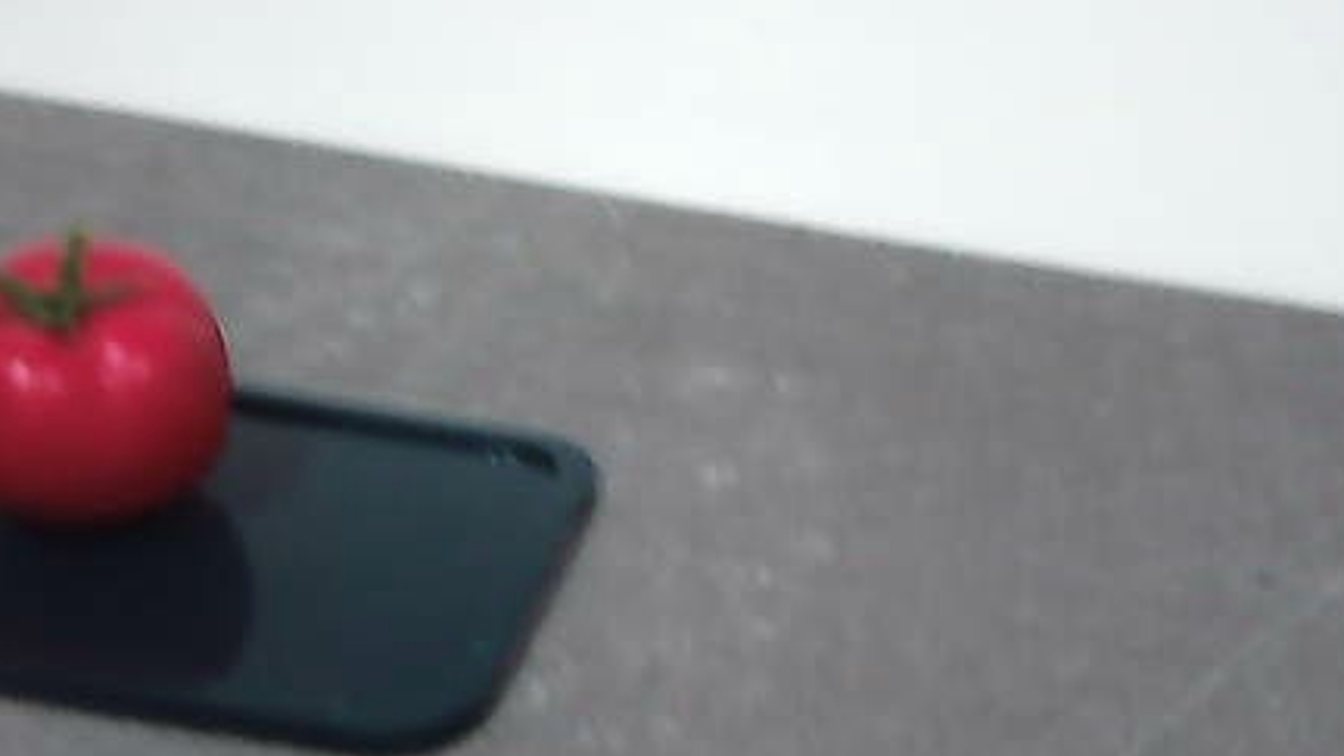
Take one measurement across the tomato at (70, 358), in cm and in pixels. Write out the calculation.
True size ≈ 8.3 cm
Endpoints: (33, 246), (124, 517)
Size in the image = √((124 − 33)² + (517 − 246)²) = 286 px
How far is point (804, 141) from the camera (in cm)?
70.0
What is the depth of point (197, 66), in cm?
71.4
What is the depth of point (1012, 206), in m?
0.70
